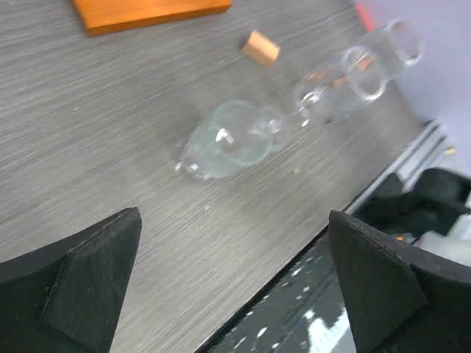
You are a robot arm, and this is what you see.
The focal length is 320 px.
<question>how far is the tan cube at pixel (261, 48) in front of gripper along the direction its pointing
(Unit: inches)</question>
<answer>approximately 14.5 in</answer>
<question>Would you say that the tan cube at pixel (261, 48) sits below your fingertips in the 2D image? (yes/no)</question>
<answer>no</answer>
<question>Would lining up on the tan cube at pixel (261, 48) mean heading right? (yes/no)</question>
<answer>yes</answer>
